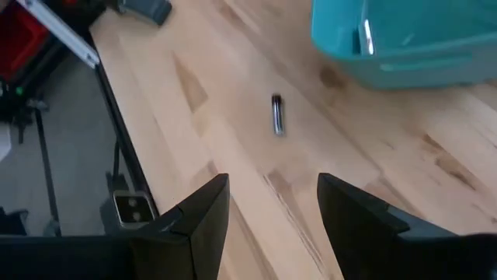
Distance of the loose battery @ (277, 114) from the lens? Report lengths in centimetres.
26.1

